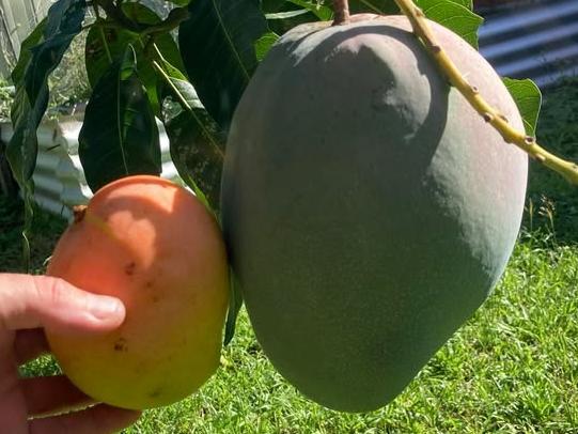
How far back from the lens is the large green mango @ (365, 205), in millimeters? 614 millimeters
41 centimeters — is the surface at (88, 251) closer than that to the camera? nope
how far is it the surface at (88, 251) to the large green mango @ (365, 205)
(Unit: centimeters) 12.8 centimeters
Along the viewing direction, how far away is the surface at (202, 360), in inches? 26.5 inches
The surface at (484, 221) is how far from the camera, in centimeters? 64.6 centimeters
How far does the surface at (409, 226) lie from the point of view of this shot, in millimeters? 620 millimeters
